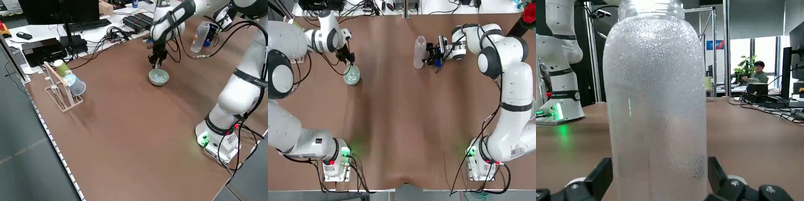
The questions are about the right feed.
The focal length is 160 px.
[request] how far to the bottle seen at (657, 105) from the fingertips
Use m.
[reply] 0.064 metres
